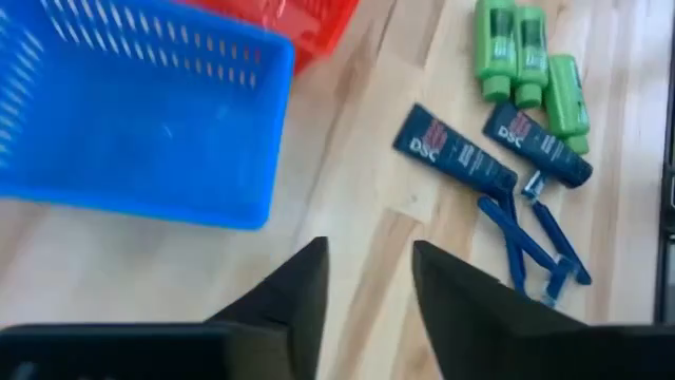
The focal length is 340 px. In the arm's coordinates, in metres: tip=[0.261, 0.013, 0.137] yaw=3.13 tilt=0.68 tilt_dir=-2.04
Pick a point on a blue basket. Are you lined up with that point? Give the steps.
Blue basket: at (146, 82)
Where the gripper would land if lowered straight down: (290, 268)
Offset right in the picture ≈ -0.101 m
Offset up in the picture ≈ 0.117 m
Picture right, in the arm's axes = (cos(yaw), sin(yaw)) = (cos(3.13), sin(3.13)) = (-1.000, 0.012)
Picture up, in the arm's axes = (-sin(yaw), cos(yaw)) = (-0.012, -1.000)
Move = offset right * picture right + offset up * picture up = -0.101 * (-1.000, 0.012) + 0.117 * (-0.012, -1.000) = (0.100, -0.118) m
New position = tip + move = (0.261, 0.013) + (0.100, -0.118) = (0.361, -0.105) m
Distance to move = sqrt(0.100^2 + (-0.118)^2) = 0.155 m
Lined up (within 0.02 m)? 0.155 >= 0.02, so no
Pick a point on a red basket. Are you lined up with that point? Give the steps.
Red basket: at (310, 20)
Where the gripper would land if lowered straight down: (290, 268)
Offset right in the picture ≈ 0.006 m
Offset up in the picture ≈ 0.188 m
Picture right, in the arm's axes = (cos(yaw), sin(yaw)) = (cos(3.13), sin(3.13)) = (-1.000, 0.012)
Picture up, in the arm's axes = (-sin(yaw), cos(yaw)) = (-0.012, -1.000)
Move = offset right * picture right + offset up * picture up = 0.006 * (-1.000, 0.012) + 0.188 * (-0.012, -1.000) = (-0.008, -0.188) m
New position = tip + move = (0.261, 0.013) + (-0.008, -0.188) = (0.253, -0.175) m
Distance to move = sqrt((-0.008)^2 + (-0.188)^2) = 0.188 m
Lined up (within 0.02 m)? 0.188 >= 0.02, so no
